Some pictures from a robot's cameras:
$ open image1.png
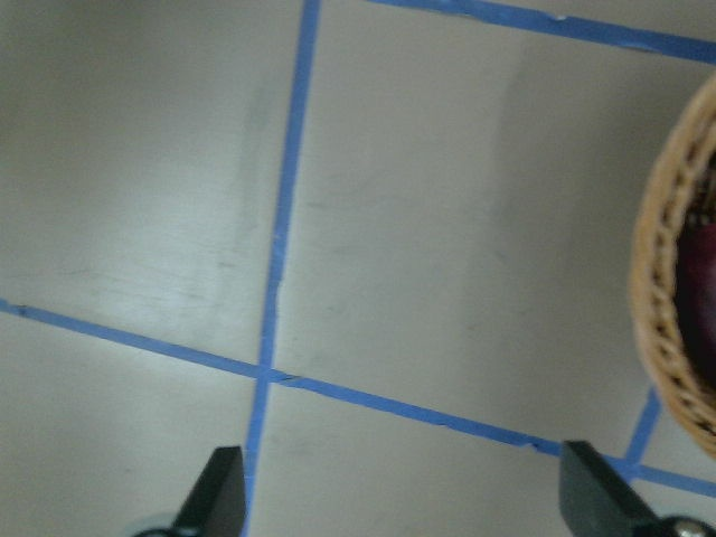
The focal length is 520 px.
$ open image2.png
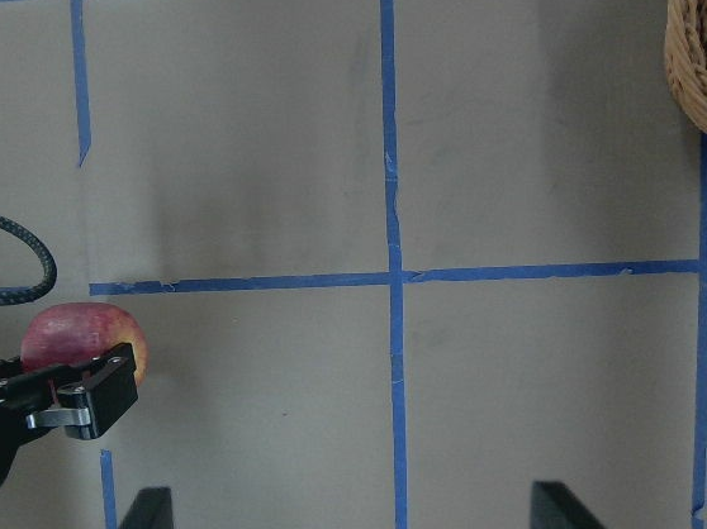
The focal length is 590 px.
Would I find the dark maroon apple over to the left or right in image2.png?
Left.

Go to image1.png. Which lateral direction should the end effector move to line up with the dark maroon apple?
Right.

